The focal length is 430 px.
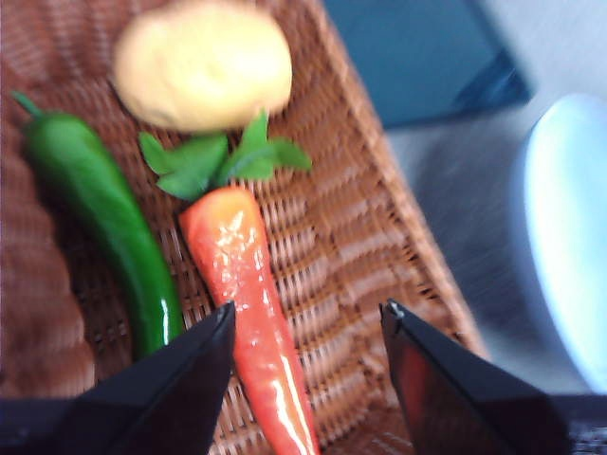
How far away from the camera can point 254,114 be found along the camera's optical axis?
235mm

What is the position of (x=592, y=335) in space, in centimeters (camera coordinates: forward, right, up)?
(33.6, 21.9, -8.3)

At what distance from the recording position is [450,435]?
0.05 meters

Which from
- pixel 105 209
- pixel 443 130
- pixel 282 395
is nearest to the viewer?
pixel 282 395

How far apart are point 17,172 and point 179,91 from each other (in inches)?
3.15

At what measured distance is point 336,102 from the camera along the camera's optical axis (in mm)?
250

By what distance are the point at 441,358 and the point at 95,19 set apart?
0.802 ft

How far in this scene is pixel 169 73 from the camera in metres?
0.21

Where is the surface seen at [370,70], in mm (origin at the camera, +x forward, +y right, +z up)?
(346, 48, 126)

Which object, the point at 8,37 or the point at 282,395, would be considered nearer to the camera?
the point at 282,395

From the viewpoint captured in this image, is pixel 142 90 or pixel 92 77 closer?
pixel 142 90

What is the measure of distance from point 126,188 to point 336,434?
157 mm

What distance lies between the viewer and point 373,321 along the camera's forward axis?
245 mm

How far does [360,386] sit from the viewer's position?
8.2 cm

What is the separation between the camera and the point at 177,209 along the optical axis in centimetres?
23.5

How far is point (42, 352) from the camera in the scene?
0.514 ft

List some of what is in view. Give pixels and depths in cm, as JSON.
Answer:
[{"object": "dark green pepper", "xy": [100, 223], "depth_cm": 19.3}, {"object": "orange-red carrot", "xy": [248, 304], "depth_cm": 20.3}, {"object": "tan-yellow potato", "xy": [203, 64], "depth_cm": 21.1}]

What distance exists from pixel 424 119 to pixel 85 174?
0.26 metres
